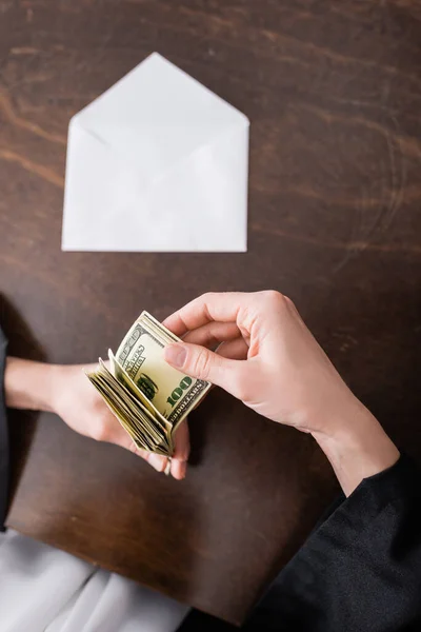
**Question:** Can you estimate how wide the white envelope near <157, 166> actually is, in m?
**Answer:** 0.176 meters

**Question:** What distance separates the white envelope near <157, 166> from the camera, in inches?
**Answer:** 28.9 inches

